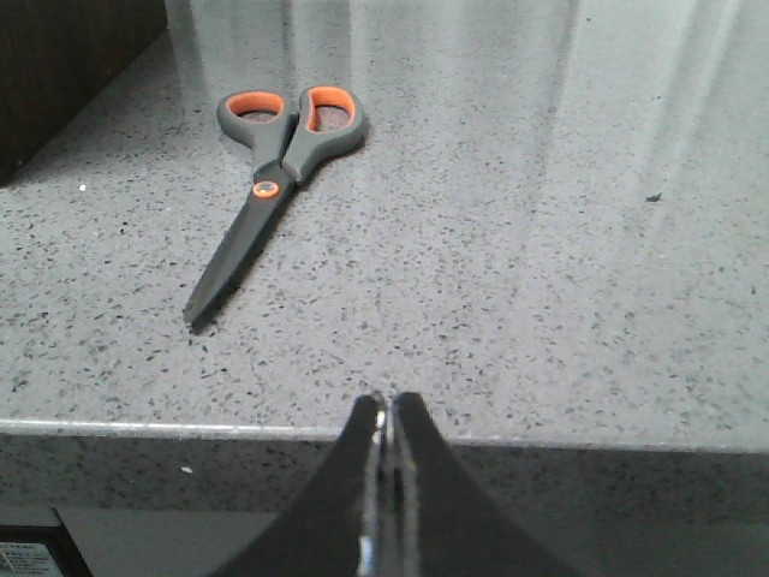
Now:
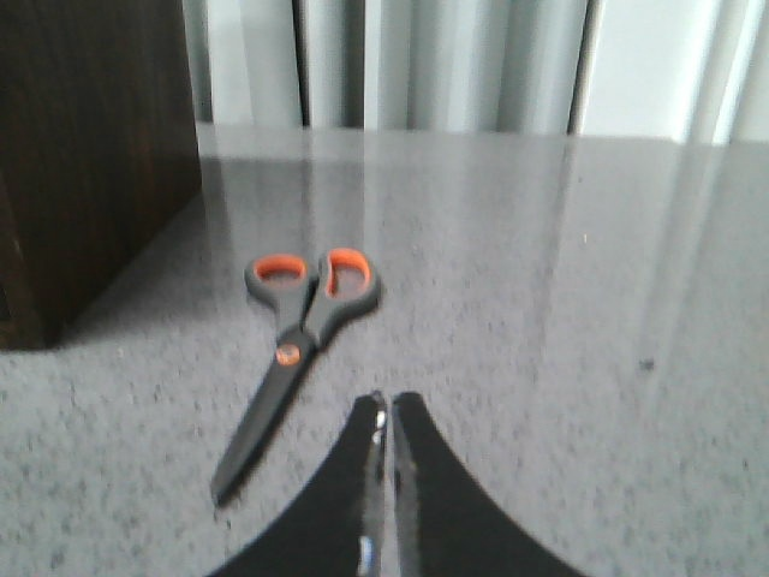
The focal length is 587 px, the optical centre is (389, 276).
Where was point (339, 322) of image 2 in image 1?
[321, 160]
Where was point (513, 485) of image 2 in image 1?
[507, 311]
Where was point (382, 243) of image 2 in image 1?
[370, 83]
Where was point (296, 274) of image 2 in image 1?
[274, 111]
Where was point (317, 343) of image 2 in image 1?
[298, 179]
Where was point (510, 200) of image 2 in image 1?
[511, 40]
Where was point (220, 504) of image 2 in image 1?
[195, 330]
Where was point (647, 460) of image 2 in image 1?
[649, 287]
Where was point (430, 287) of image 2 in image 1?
[422, 126]
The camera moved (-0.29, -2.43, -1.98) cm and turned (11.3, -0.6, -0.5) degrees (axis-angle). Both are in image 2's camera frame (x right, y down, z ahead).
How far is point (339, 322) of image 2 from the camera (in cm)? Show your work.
Match in image 1: (321, 160)
Lens distortion: small
With the camera's turn undone = (321, 160) rotated by (-11.3, 0.6, 0.5) degrees = (329, 277)
Shift in y = 277 - 322 = -45 px
Pixels from centre = 277 - 276 = 1 px
Depth = (focal length × move down - pixels from centre × move ahead) / shift = (587 × (-2.43) - 1 × (-1.98)) / (-45) = (-1426.41 - (-1.98)) / (-45) = -1424.43 / (-45) = 31.7 cm
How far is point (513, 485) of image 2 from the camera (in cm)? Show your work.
Match in image 1: (507, 311)
Lens distortion: small
With the camera's turn undone = (507, 311) rotated by (-11.3, 0.6, 0.5) degrees = (517, 431)
Shift in y = 431 - 485 = -54 px
Pixels from centre = 431 - 276 = 155 px
Depth = (focal length × move down - pixels from centre × move ahead) / shift = (587 × (-2.43) - 155 × (-1.98)) / (-54) = (-1426.41 - (-306.9)) / (-54) = -1119.51 / (-54) = 20.7 cm
